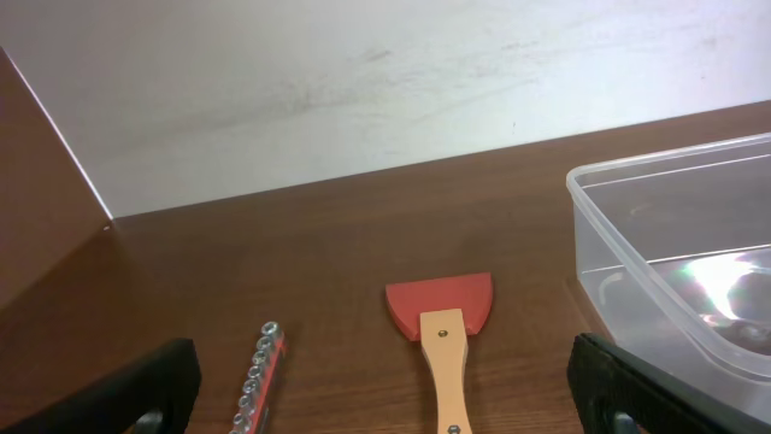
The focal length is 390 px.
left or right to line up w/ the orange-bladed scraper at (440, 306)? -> Right
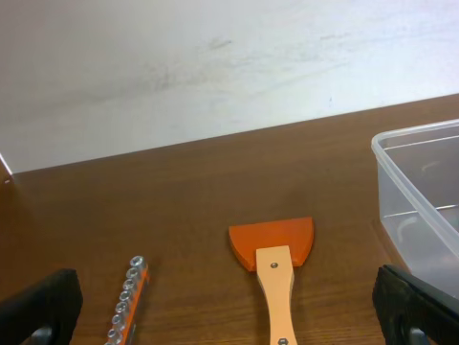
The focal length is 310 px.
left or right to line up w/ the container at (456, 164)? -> Right
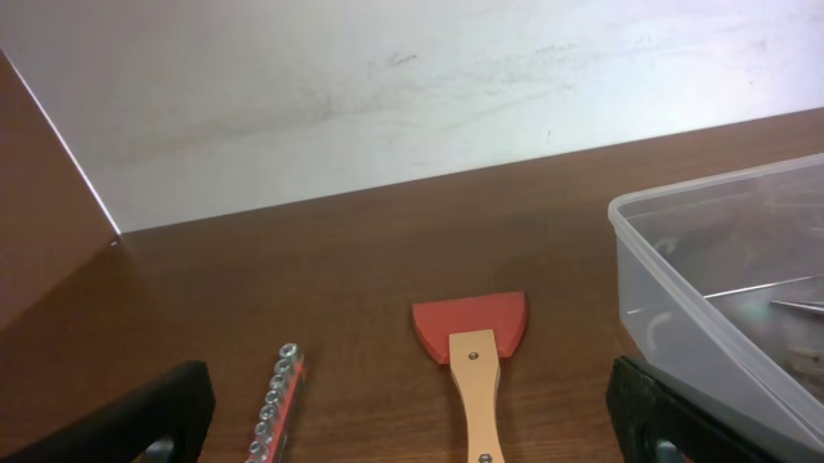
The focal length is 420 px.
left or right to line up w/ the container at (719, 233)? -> Right
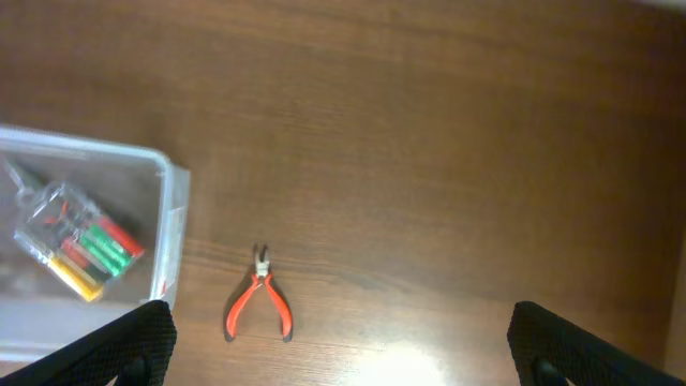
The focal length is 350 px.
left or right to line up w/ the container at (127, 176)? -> Left
